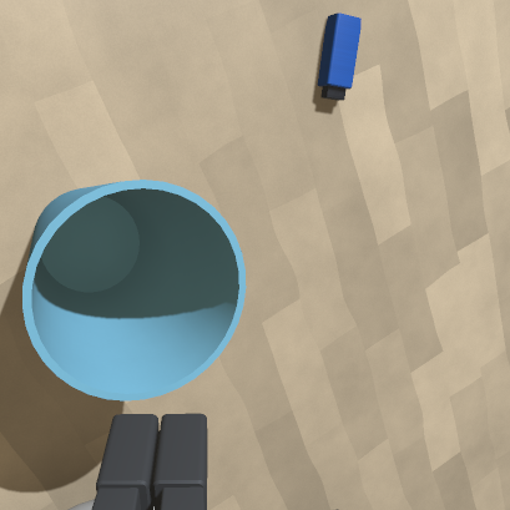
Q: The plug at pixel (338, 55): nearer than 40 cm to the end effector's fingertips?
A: yes
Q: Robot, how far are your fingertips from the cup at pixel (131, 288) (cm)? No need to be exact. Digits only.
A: 17
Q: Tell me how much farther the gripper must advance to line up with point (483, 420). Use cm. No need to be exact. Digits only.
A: 27
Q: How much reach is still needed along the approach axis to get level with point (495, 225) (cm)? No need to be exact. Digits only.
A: 29
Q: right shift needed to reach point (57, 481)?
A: no
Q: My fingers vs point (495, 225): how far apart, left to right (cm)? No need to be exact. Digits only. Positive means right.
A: 23
